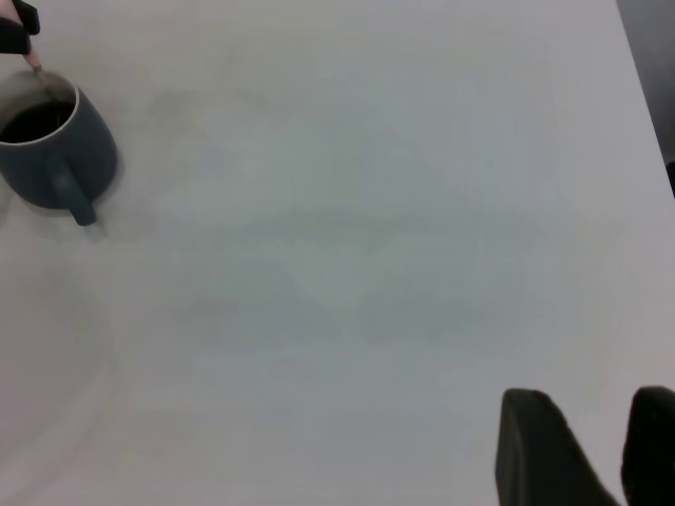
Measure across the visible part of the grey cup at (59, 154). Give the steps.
True span ~ 10.8 cm
Endpoints: (59, 75), (59, 209)
Span in the image = 209 - 75 = 134 px
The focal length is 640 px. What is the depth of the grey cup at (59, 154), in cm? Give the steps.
Distance = focal length * true span / span in the image = 640 * 10.8 / 134 = 51.6 cm
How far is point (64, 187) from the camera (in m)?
0.50
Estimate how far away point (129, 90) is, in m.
0.62
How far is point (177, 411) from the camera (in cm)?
46.7
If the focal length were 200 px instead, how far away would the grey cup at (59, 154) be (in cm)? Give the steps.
Distance = focal length * true span / span in the image = 200 * 10.8 / 134 = 16.1 cm
